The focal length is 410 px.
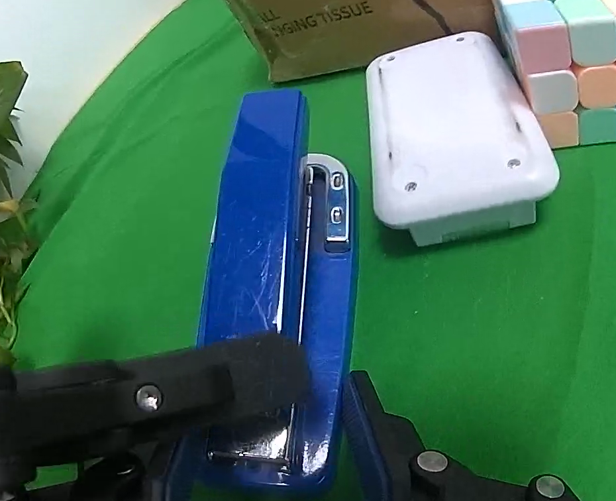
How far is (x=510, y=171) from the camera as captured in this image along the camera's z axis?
109mm

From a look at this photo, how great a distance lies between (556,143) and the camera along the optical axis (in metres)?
0.127

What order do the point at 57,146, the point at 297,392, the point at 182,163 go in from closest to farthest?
the point at 297,392, the point at 182,163, the point at 57,146

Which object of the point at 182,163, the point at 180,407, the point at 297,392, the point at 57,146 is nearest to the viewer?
the point at 180,407

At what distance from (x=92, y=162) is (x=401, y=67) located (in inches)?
14.98

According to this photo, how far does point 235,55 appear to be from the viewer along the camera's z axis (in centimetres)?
33.9

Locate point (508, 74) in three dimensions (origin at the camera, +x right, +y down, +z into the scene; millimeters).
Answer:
(74, -65, 126)

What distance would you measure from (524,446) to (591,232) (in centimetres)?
7.0

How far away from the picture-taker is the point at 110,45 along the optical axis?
0.700m

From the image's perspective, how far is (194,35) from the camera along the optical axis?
47.9 cm

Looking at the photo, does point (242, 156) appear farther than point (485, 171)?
Yes

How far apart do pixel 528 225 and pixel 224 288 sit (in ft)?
0.337

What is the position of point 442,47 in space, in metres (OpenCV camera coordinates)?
(0.058, -0.087, 0.151)

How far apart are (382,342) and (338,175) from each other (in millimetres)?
67

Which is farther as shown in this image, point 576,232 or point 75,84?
point 75,84

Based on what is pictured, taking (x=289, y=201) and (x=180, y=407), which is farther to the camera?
(x=289, y=201)

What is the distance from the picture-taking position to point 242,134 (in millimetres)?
143

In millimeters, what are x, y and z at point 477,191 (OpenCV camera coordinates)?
(50, -18, 112)

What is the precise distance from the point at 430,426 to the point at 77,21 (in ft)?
2.898

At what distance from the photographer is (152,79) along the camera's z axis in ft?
1.510

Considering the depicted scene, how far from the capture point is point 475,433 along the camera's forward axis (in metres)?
0.100

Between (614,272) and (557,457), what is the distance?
57 millimetres

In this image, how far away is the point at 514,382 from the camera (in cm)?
10.2
